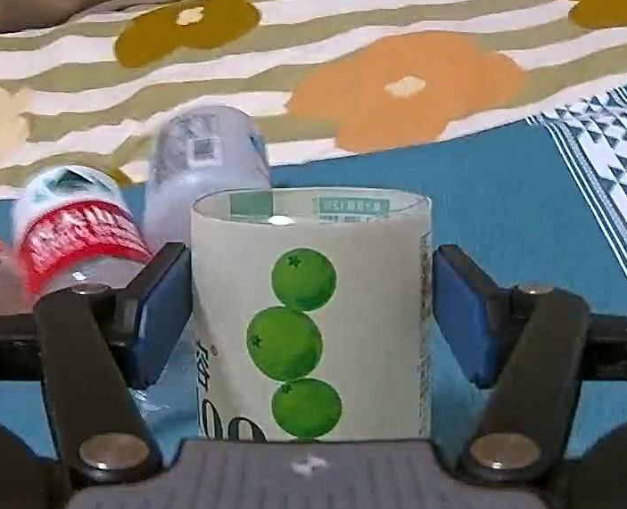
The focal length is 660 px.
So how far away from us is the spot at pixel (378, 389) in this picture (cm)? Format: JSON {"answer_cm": 12.7}
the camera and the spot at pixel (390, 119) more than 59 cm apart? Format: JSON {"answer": true}
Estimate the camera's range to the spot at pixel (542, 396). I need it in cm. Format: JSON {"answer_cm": 7.2}
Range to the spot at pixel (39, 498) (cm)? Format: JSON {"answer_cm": 5.4}
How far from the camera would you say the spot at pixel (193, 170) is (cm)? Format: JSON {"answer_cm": 27.9}
